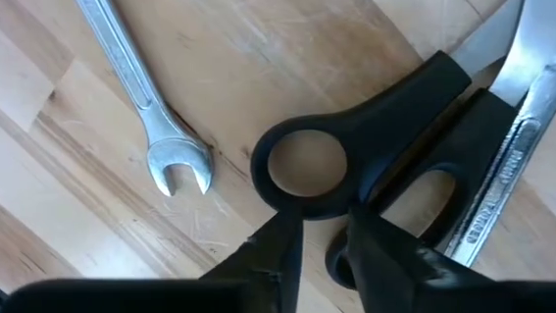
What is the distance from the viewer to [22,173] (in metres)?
0.122

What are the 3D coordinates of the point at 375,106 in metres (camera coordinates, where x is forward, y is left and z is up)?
(0.085, -0.026, 0.013)

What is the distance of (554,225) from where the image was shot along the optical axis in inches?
3.73

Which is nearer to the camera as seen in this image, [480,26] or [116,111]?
[480,26]

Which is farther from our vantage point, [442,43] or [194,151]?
[194,151]

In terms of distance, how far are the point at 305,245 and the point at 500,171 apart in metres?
0.065

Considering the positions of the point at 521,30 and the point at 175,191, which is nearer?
the point at 521,30

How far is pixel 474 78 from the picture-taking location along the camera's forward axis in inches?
3.48

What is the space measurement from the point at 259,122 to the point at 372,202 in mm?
43

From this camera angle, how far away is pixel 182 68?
0.098 meters

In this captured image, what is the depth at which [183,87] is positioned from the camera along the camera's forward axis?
0.329 feet

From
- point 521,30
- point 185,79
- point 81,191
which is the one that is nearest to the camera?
point 521,30

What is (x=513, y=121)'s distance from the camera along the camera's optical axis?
0.279ft

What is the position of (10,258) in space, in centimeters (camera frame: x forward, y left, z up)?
(13.9, 11.3, -4.3)

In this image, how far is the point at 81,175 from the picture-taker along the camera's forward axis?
0.388ft

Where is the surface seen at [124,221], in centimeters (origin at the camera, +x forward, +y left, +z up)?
(12.2, 5.8, -2.4)

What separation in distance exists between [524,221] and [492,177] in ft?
0.069

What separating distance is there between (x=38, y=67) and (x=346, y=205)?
0.352ft

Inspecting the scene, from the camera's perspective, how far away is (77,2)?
3.79 inches

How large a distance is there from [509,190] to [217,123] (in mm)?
92

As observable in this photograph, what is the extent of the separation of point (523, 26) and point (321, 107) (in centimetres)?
5.6

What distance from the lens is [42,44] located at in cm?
10.3

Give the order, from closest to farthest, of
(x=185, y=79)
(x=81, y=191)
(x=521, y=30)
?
(x=521, y=30) → (x=185, y=79) → (x=81, y=191)
